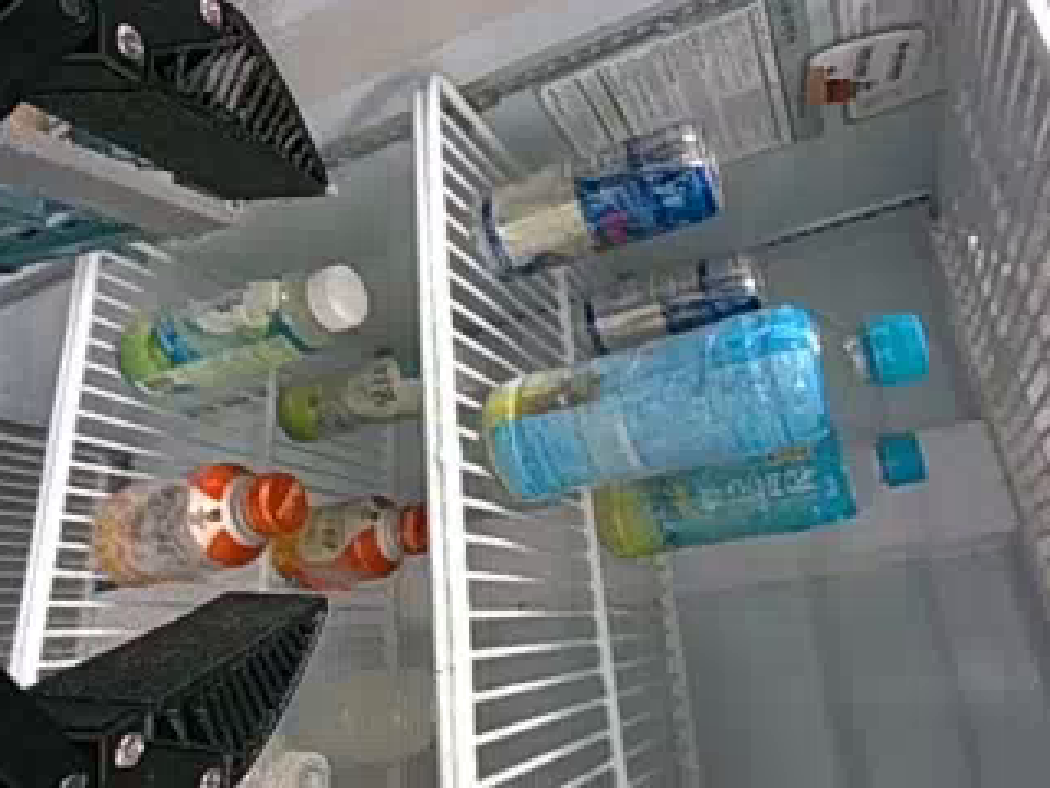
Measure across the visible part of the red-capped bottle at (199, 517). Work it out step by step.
True span ≈ 5.5 cm
Edge pixels: (189, 477), (213, 570)
Span in pixels = √((213 − 189)² + (570 − 477)²) = 96 px
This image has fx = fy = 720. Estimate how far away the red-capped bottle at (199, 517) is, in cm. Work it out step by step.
Distance from the camera = focal length × true span ÷ span in pixels = 720 × 5.5 ÷ 96 = 41.2 cm
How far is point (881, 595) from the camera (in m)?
0.549
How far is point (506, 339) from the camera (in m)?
0.413
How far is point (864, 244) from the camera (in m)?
0.621
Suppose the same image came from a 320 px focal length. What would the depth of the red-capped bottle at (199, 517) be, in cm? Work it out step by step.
Distance from the camera = focal length × true span ÷ span in pixels = 320 × 5.5 ÷ 96 = 18.3 cm
